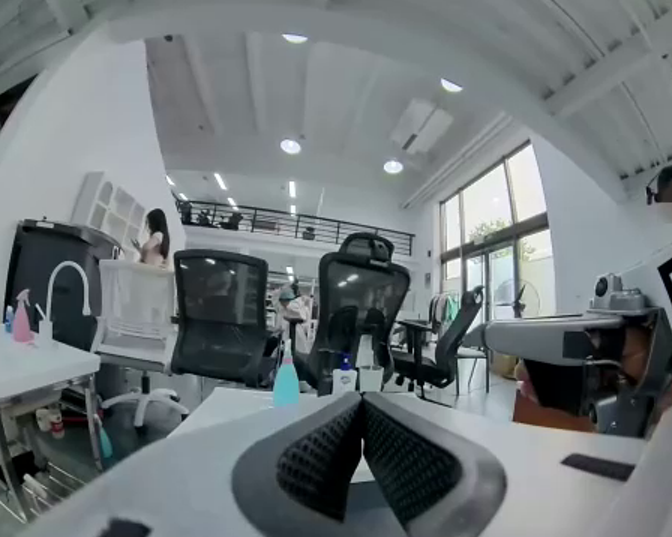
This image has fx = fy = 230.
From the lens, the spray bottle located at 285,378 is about 62.6 centimetres away.
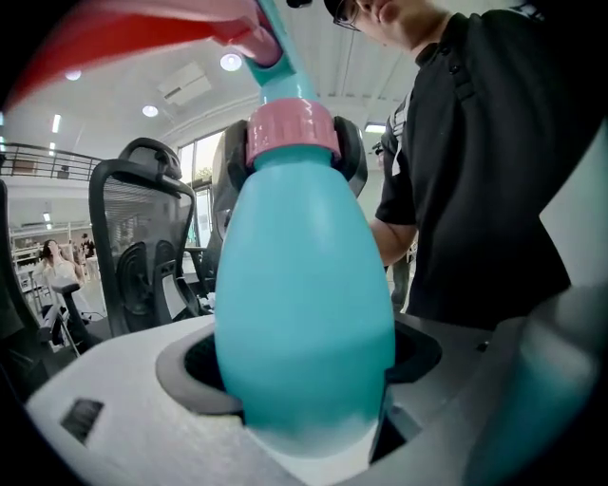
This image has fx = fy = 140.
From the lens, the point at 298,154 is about 7.7 centimetres away.
